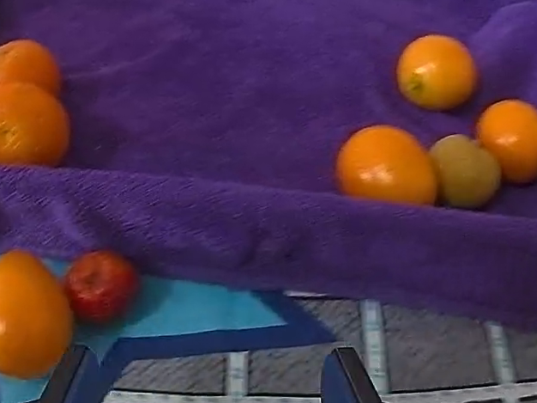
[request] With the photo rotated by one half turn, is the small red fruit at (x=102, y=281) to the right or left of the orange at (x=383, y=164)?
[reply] Right.
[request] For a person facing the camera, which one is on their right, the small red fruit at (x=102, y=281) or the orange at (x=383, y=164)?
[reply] The small red fruit.
